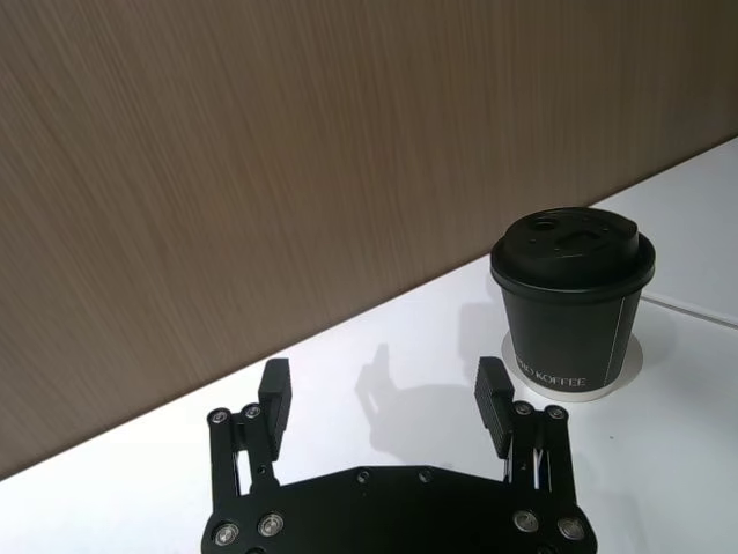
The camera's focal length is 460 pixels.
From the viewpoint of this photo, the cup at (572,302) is 0.221 m away.
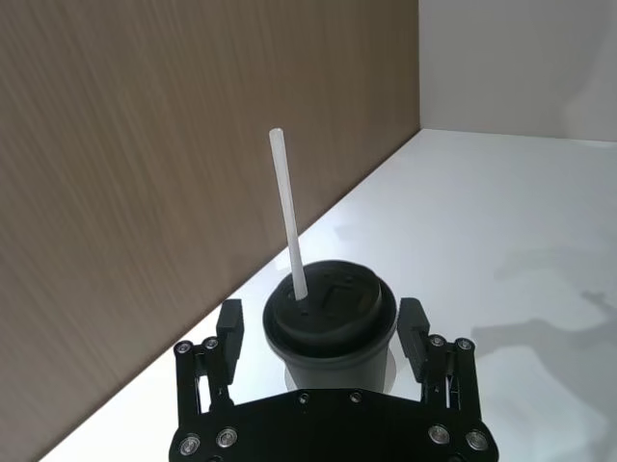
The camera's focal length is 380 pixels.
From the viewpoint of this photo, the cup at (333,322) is 0.222 m away.
